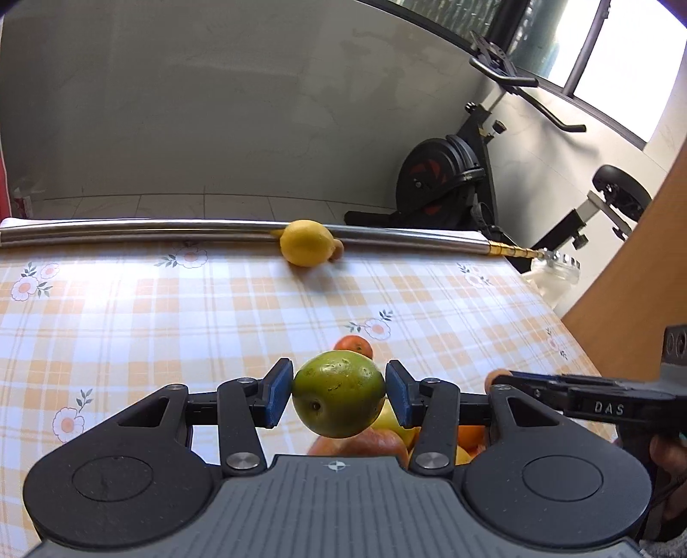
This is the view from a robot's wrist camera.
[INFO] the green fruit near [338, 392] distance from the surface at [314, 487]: 0.07 metres
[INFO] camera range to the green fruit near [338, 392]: 0.12 metres
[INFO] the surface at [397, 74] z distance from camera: 1.19 metres
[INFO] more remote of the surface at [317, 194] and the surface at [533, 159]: The surface at [317, 194]
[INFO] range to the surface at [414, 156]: 1.37 metres
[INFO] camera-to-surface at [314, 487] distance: 0.05 metres
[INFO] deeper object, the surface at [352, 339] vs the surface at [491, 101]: The surface at [491, 101]
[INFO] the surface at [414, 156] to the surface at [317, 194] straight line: 0.51 metres
